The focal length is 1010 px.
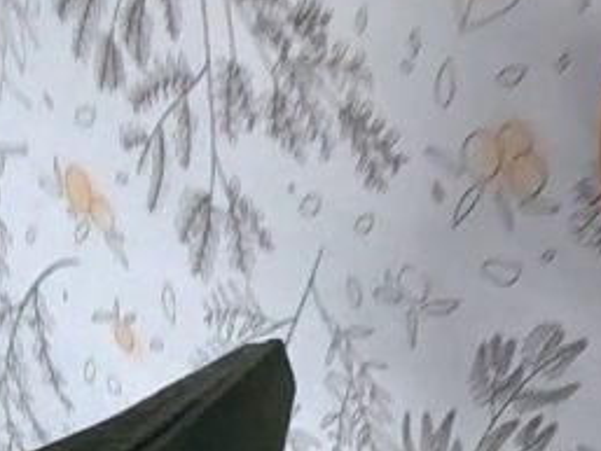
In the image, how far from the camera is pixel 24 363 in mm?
350

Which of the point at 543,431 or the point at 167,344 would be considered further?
the point at 167,344

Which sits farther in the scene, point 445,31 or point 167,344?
point 167,344

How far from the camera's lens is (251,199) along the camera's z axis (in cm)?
23.5

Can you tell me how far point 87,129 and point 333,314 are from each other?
0.278 ft

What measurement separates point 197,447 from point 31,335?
0.754 ft

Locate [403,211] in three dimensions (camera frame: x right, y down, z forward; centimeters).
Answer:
(2.0, -0.3, 20.0)

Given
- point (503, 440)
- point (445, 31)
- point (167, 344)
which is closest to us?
point (445, 31)

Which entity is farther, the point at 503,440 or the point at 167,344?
the point at 167,344

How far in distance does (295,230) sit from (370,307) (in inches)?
0.95

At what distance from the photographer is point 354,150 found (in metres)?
0.204

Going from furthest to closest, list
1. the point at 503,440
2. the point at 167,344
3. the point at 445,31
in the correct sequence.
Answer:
the point at 167,344 → the point at 503,440 → the point at 445,31

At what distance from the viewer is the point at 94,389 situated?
1.061 feet

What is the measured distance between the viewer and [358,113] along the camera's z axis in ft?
0.656

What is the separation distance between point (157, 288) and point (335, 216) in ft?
0.250

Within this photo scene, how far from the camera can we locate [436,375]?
211 mm

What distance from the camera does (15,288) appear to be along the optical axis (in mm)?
334

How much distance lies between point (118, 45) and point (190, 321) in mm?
71

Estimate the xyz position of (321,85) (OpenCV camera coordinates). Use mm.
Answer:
(5, -28, 205)

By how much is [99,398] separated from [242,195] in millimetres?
114

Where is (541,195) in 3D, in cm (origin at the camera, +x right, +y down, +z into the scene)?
(4.2, -0.5, 17.4)

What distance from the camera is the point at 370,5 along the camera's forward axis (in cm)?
18.7

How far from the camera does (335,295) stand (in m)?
0.225
